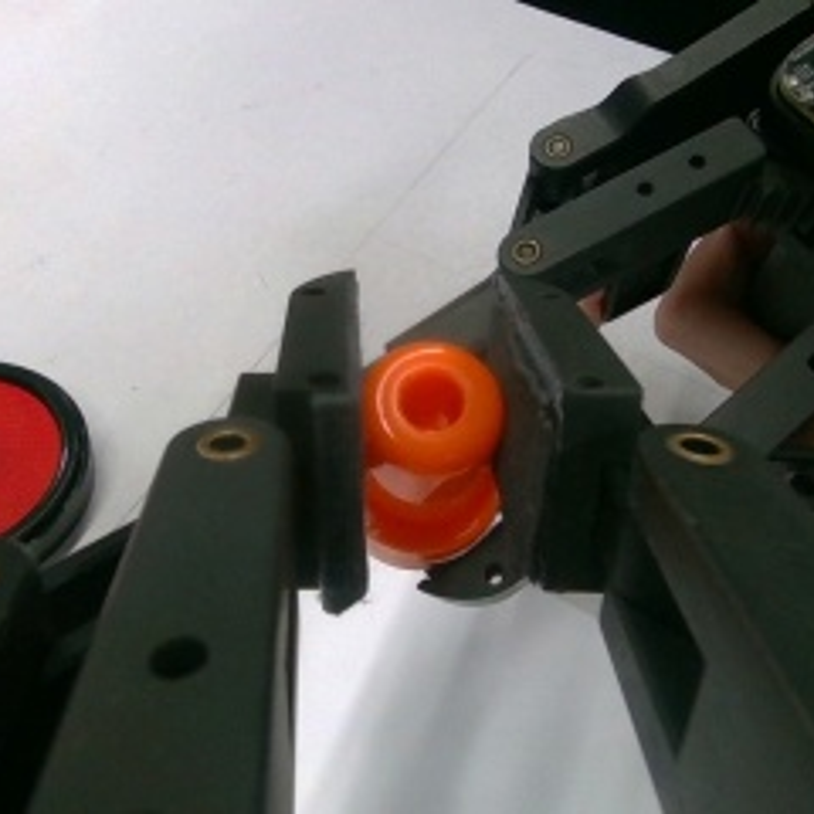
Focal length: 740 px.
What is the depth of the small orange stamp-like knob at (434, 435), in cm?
10.6
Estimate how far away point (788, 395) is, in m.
0.11
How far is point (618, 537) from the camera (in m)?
0.08
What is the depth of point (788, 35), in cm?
13.1
